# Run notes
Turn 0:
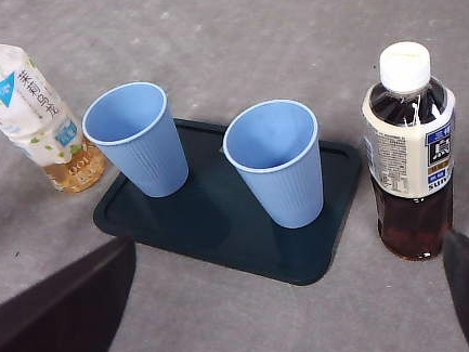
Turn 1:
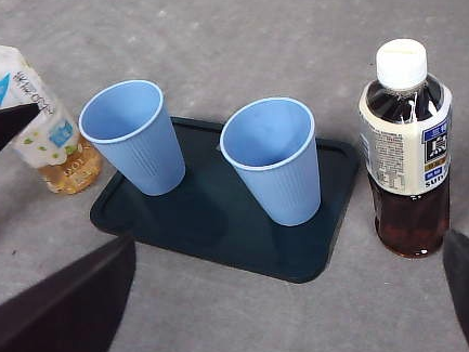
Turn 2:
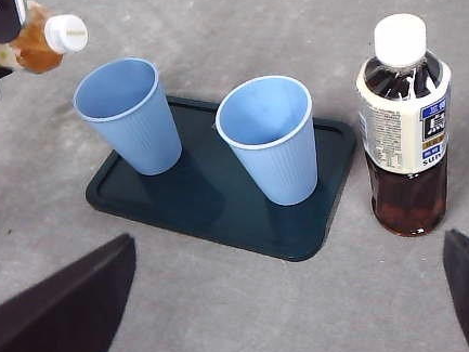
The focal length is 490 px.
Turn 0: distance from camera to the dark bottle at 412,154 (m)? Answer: 0.323 m, roughly.
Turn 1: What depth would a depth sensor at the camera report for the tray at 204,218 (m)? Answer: Roughly 0.499 m from the viewpoint.
